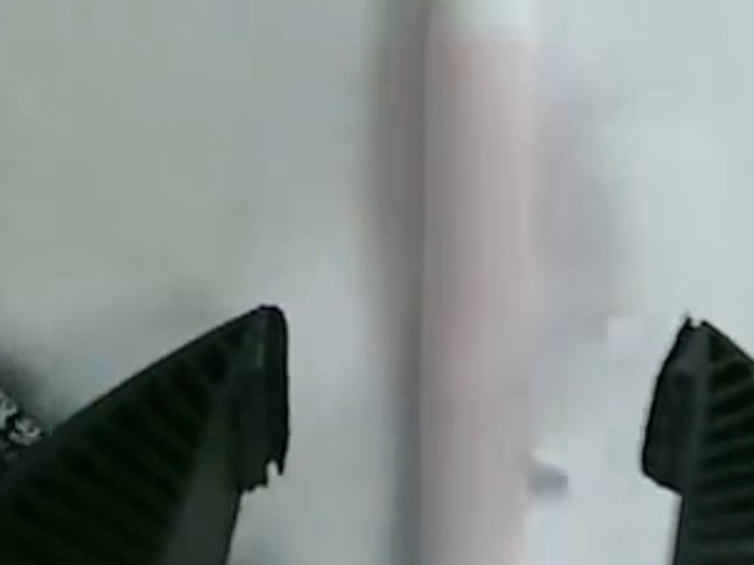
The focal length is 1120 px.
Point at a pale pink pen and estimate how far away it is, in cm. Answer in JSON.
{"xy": [482, 283], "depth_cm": 13.3}
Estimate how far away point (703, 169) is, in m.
0.135
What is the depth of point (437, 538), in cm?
13.8
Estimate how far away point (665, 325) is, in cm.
13.8
